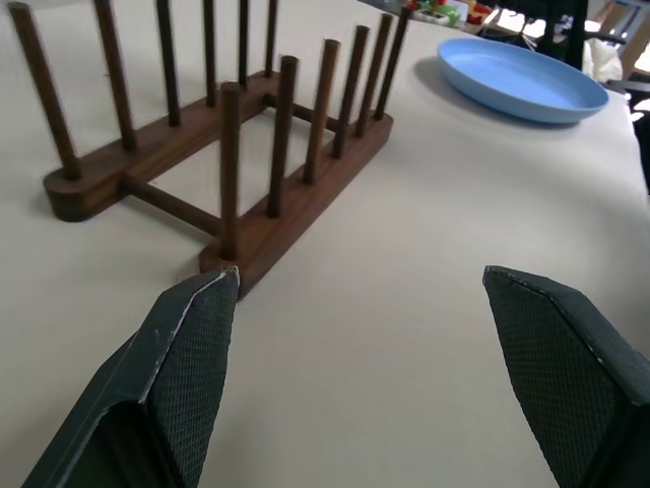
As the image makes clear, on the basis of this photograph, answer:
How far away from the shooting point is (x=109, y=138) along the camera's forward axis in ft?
0.885

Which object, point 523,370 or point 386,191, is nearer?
point 523,370

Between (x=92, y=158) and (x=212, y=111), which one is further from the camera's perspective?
(x=212, y=111)

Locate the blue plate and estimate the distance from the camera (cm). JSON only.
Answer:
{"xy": [523, 80], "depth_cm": 50.2}

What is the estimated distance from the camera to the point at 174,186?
0.242 metres

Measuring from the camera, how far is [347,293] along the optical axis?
204mm

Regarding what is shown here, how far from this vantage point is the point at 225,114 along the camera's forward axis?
0.144 metres

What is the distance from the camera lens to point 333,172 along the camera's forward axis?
255mm

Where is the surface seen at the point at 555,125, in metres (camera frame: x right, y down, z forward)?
(0.245, -0.129, 0.425)

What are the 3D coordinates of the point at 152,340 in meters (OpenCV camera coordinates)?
(-0.029, 0.016, 0.066)

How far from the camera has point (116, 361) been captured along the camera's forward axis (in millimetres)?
65

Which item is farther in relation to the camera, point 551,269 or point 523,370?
point 551,269

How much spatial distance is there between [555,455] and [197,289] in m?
0.075

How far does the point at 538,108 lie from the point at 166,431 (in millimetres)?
441

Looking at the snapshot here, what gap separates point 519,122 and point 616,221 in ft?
0.517

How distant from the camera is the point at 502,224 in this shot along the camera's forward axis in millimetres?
271

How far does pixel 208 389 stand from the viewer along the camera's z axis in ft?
0.263

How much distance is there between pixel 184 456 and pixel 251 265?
125 mm
